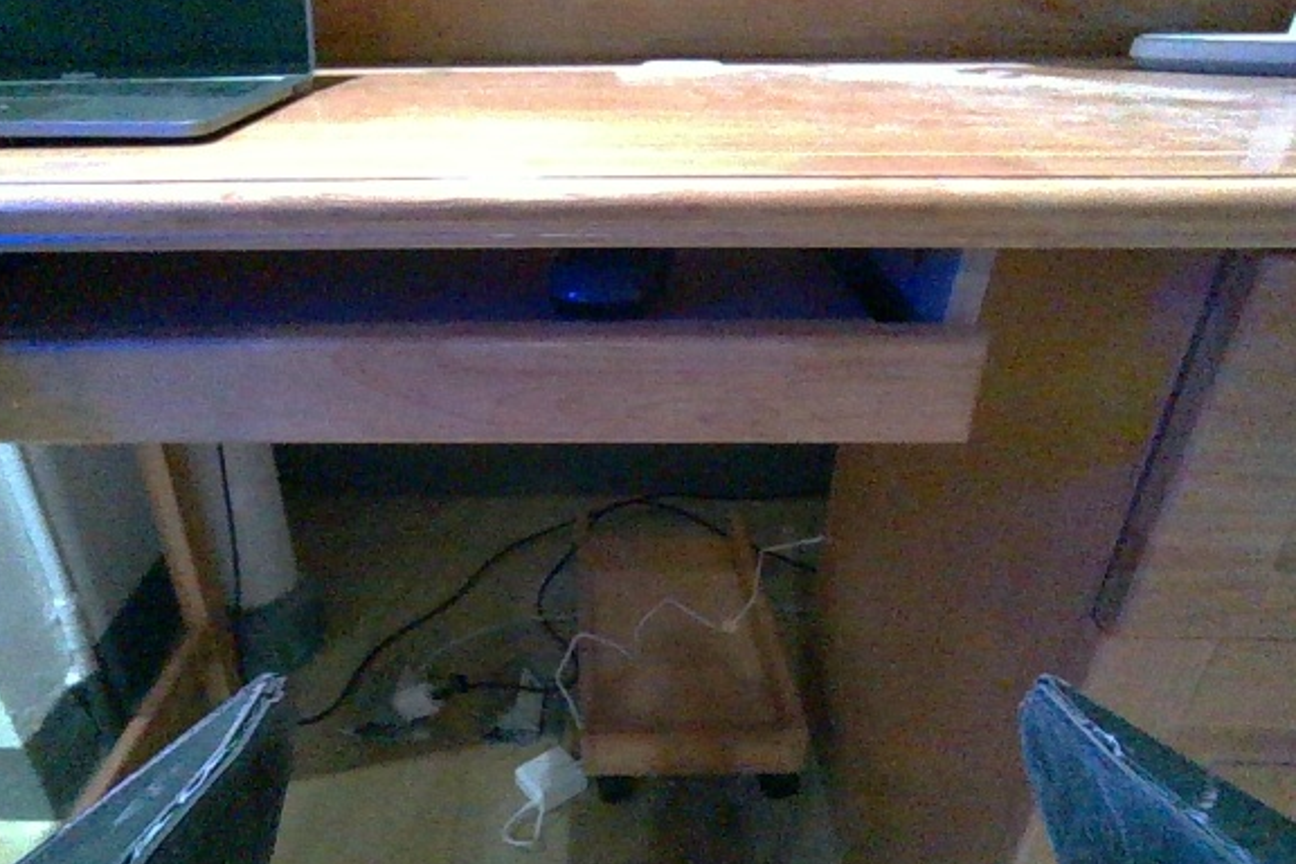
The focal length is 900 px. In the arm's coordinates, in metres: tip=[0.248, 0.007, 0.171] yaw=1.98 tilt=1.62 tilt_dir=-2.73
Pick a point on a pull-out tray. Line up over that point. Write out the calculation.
Pull-out tray: pixel (419, 381)
Going straight down, the gripper lands at: (646, 742)
Error right in the image ≈ -0.077 m
Error up in the image ≈ 0.284 m
Image right, in the arm's axes = (cos(yaw), sin(yaw)) = (cos(1.98), sin(1.98)) = (-0.398, 0.917)
Image up, in the arm's axes = (-sin(yaw), cos(yaw)) = (-0.917, -0.398)
Move = error right * image right + error up * image up = -0.077 * (-0.398, 0.917) + 0.284 * (-0.917, -0.398) = (-0.230, -0.184) m
New position = tip + move = (0.248, 0.007) + (-0.230, -0.184) = (0.018, -0.177) m
Length of the move = sqrt((-0.230)^2 + (-0.184)^2) = 0.295 m
Lined up to begin with (within 0.02 m)? 0.295 >= 0.02, so no
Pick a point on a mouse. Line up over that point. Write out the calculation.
Mouse: pixel (606, 280)
Going straight down, the gripper lands at: (646, 742)
Error right in the image ≈ 0.003 m
Error up in the image ≈ 0.303 m
Image right, in the arm's axes = (cos(yaw), sin(yaw)) = (cos(1.98), sin(1.98)) = (-0.398, 0.917)
Image up, in the arm's axes = (-sin(yaw), cos(yaw)) = (-0.917, -0.398)
Move = error right * image right + error up * image up = 0.003 * (-0.398, 0.917) + 0.303 * (-0.917, -0.398) = (-0.279, -0.118) m
New position = tip + move = (0.248, 0.007) + (-0.279, -0.118) = (-0.031, -0.111) m
Length of the move = sqrt((-0.279)^2 + (-0.118)^2) = 0.303 m
Lined up to begin with (within 0.02 m)? 0.303 >= 0.02, so no
